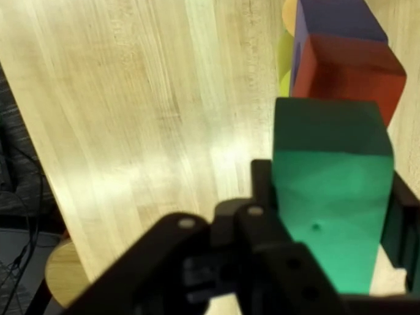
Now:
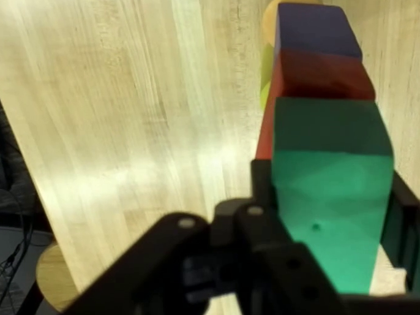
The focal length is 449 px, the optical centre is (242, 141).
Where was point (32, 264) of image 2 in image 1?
[40, 265]
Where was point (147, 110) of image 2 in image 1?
[160, 105]
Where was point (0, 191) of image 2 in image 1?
[6, 193]
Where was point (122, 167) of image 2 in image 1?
[136, 162]
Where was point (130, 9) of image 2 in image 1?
[143, 5]
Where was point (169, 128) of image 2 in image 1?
[183, 122]
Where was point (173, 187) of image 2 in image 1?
[186, 182]
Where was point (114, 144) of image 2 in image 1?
[127, 139]
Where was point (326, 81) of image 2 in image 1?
[358, 62]
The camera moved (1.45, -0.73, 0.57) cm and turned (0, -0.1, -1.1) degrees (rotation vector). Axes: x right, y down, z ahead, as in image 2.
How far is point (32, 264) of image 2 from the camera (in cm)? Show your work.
Same point in image 1: (40, 265)
Lens distortion: small
With the camera's turn undone = (40, 265) rotated by (0, 0.1, 1.1) degrees = (39, 261)
Parallax in x = 39 - 32 = 7 px, too small to triangulate
Depth by eye ≈ 176.1 cm
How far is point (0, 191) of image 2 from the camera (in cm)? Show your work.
Same point in image 1: (6, 193)
Lens distortion: small
With the camera's turn undone = (6, 193) rotated by (0, 0.1, 1.1) degrees = (6, 188)
Parallax in x = 6 - 0 = 6 px, too small to triangulate
Depth by eye ≈ 168.7 cm
